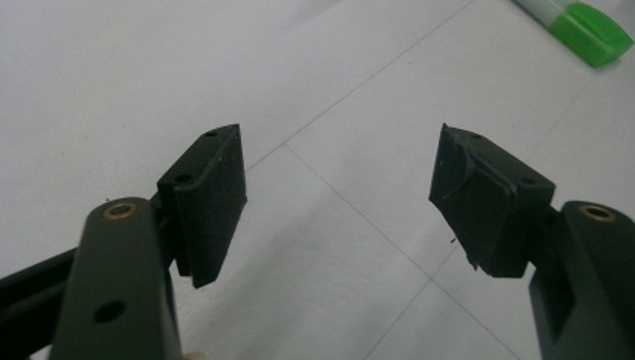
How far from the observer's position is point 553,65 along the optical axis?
19.6 centimetres

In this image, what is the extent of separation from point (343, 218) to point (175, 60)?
136 mm

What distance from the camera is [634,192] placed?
155 millimetres

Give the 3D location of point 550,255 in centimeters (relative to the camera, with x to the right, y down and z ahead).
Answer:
(5.2, 1.7, 7.1)

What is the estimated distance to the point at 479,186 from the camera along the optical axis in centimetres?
8.5

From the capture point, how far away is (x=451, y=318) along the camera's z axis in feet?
0.416

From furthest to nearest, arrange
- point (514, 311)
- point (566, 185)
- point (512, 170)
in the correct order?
point (566, 185), point (514, 311), point (512, 170)

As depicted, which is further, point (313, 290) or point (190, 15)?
point (190, 15)

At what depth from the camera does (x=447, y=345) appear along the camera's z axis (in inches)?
4.80

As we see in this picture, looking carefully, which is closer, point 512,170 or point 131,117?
point 512,170

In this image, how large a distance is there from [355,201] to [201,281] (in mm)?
83

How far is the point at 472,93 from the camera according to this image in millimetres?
182

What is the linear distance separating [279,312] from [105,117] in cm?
13.3

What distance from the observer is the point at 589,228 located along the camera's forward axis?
0.067 meters

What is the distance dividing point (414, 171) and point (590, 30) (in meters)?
0.144

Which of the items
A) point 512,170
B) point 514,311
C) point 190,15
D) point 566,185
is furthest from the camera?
point 190,15

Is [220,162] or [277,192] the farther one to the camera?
[277,192]

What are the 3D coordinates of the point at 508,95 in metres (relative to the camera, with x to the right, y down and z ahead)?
(0.109, -0.048, 0.182)

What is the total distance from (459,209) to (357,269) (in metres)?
0.054

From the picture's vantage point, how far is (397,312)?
0.127m

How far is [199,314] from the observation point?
0.123 metres

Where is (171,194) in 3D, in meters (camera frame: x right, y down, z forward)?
(-0.034, 0.003, 0.075)

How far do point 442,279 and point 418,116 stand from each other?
0.086 meters
